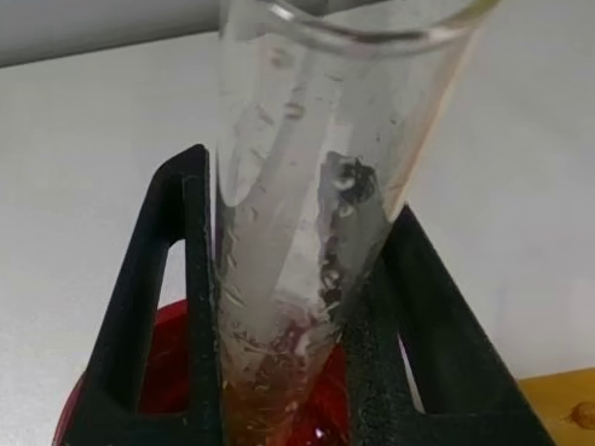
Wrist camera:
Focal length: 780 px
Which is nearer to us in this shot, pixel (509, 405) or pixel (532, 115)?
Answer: pixel (509, 405)
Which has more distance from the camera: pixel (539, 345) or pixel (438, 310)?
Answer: pixel (539, 345)
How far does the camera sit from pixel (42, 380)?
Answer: 26.6 centimeters
